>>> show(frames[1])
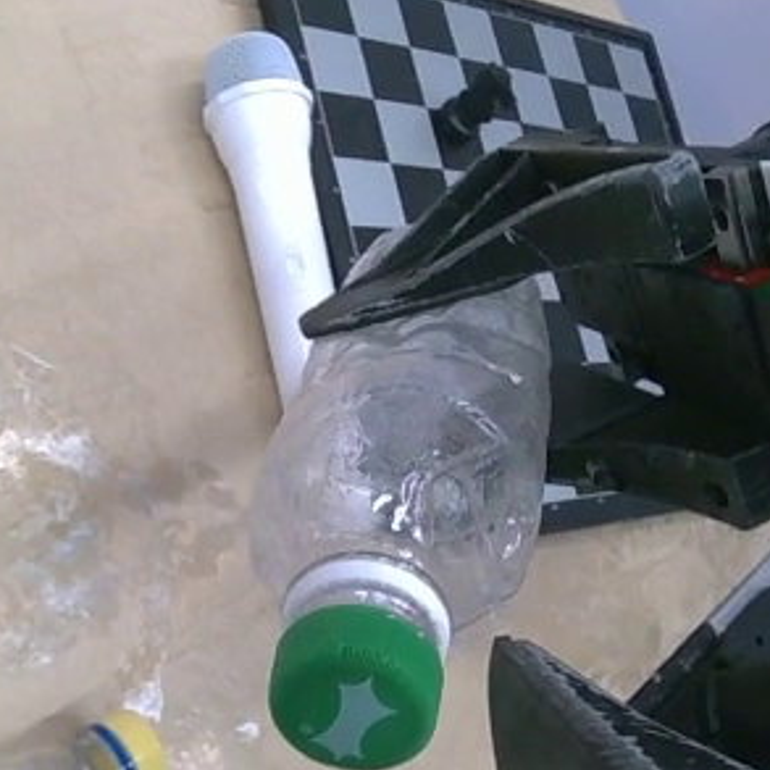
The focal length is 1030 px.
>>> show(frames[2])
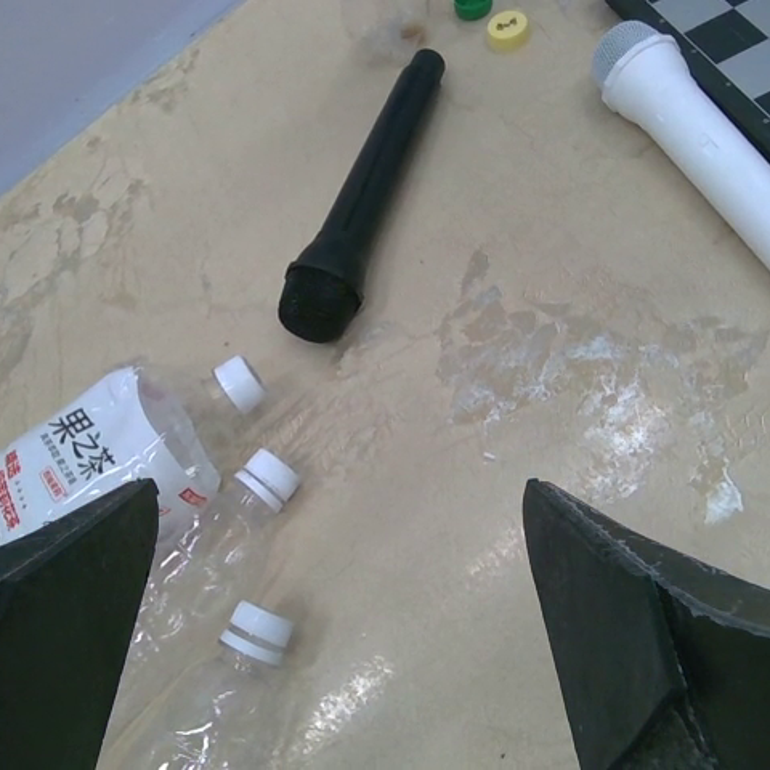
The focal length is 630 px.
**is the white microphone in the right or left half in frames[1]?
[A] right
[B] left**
B

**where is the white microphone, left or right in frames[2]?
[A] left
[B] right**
B

